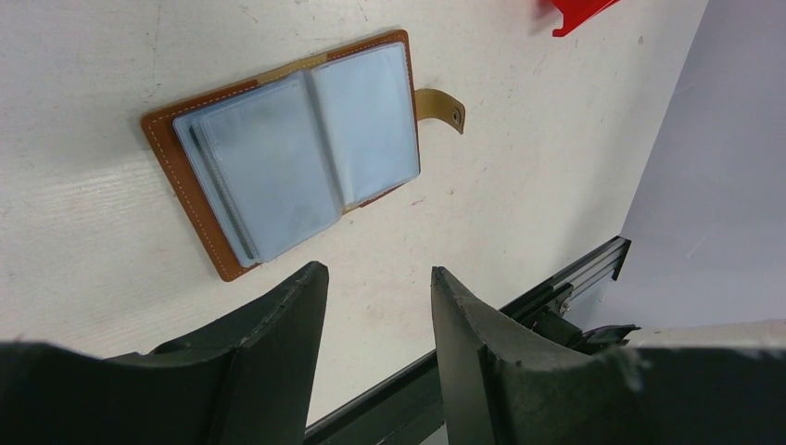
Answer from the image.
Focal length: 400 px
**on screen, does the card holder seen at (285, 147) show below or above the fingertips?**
above

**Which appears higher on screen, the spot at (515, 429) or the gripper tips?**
the gripper tips

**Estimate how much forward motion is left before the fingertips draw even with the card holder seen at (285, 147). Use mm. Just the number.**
90

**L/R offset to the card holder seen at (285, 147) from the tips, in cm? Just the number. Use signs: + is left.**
5.4

